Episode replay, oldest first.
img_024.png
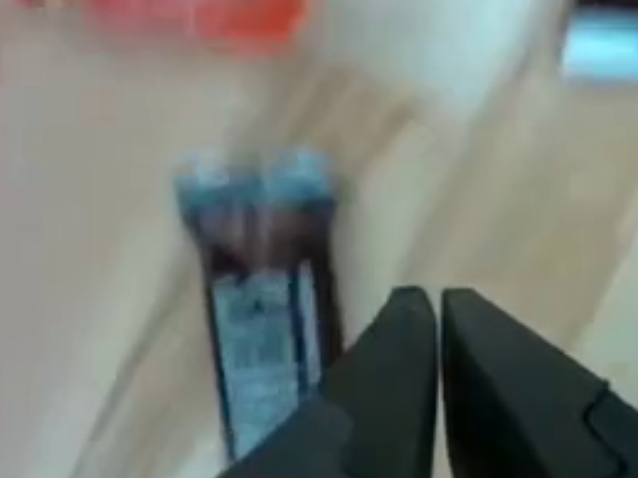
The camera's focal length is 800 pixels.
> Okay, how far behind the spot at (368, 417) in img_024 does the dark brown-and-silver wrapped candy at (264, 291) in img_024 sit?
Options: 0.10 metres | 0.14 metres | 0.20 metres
0.10 metres
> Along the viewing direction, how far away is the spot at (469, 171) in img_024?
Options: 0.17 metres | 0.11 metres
0.17 metres
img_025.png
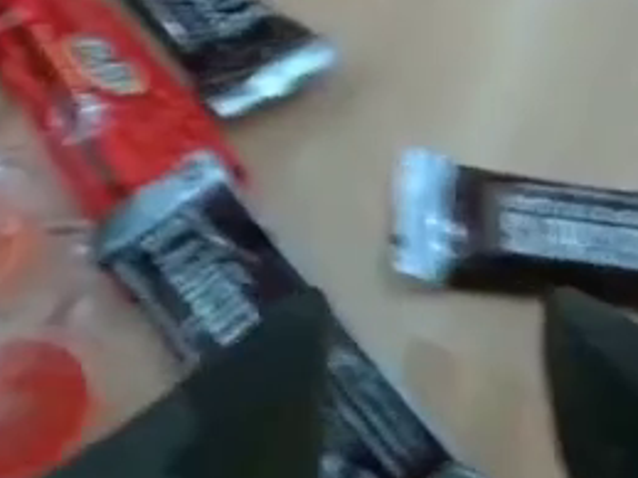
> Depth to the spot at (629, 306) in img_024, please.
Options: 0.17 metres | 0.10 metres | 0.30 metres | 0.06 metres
0.17 metres
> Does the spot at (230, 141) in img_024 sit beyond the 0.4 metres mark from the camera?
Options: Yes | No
No
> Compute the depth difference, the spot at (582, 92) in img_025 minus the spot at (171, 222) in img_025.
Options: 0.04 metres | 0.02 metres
0.04 metres
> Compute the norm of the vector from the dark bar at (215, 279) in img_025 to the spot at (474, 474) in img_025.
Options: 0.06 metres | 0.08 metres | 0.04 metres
0.06 metres
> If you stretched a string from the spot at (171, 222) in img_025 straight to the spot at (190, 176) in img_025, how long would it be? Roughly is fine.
0.01 metres
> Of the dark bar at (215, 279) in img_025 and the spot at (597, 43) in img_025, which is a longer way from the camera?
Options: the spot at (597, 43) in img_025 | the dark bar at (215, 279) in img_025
the spot at (597, 43) in img_025
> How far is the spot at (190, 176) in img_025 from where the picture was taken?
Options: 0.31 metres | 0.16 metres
0.16 metres
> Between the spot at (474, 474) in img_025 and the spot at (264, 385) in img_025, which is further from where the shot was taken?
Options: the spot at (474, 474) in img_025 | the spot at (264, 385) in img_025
the spot at (474, 474) in img_025
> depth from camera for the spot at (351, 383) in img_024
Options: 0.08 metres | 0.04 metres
0.08 metres
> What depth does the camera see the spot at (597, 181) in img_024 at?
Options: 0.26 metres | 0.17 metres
0.17 metres
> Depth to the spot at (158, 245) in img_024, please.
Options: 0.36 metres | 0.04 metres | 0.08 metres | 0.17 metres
0.17 metres
